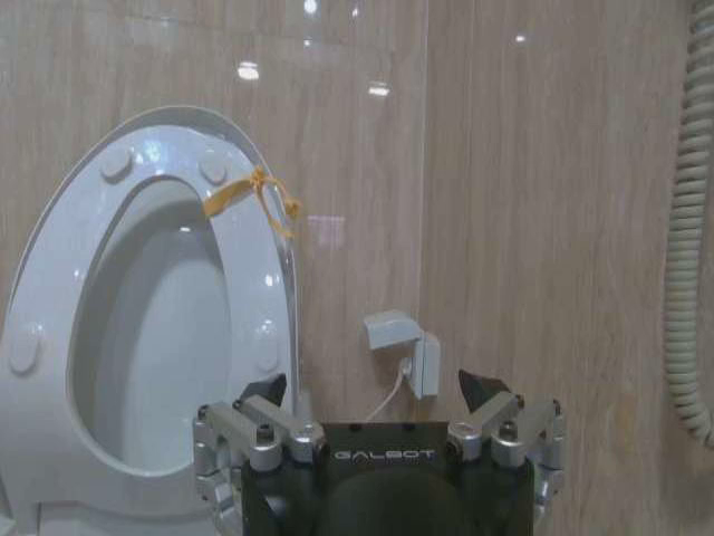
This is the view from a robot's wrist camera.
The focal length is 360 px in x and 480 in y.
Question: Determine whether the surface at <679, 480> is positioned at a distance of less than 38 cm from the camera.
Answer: Yes

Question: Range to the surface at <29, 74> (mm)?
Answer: About 752 mm

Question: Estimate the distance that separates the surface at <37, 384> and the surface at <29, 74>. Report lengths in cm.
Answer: About 60.8 cm

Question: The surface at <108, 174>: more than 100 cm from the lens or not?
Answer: No

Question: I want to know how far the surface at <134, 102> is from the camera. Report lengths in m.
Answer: About 0.787 m

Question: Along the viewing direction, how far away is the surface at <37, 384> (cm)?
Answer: About 42.9 cm

